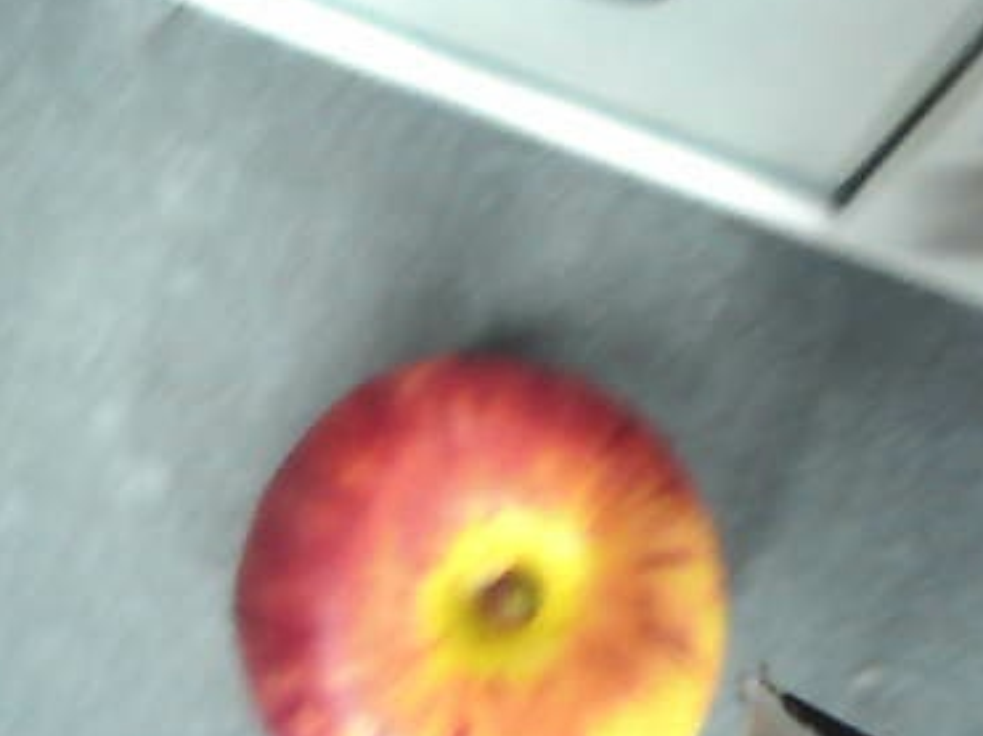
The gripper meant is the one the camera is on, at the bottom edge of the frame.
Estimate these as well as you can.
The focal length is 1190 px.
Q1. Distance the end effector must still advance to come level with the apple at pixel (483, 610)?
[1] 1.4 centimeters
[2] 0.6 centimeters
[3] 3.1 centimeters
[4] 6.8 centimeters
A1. [3] 3.1 centimeters

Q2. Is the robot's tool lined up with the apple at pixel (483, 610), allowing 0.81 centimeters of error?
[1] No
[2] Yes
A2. [1] No

